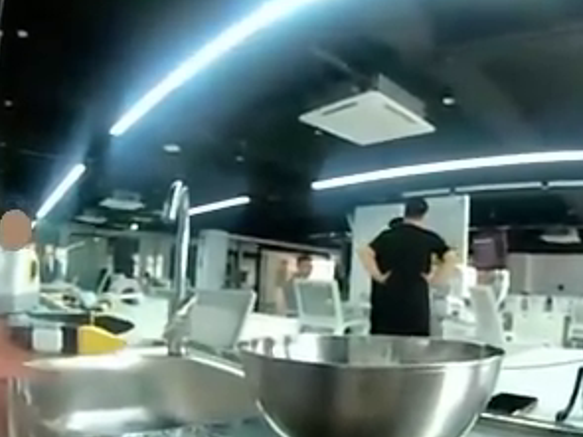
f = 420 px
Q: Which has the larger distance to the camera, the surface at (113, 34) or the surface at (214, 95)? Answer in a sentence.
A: The surface at (214, 95), it's more distant.
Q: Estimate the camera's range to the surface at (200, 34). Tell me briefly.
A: Looks like 2.84 m.
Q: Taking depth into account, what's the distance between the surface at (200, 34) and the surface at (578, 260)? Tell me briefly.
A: approx 4.54 m
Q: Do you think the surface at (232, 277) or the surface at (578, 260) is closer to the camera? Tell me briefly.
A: The surface at (578, 260).
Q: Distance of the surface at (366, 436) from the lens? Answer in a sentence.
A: That's 0.21 m.
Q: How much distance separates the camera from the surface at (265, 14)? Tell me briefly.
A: Around 2.47 m.
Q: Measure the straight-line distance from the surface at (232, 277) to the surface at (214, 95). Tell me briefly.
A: Straight line: 2.64 m.
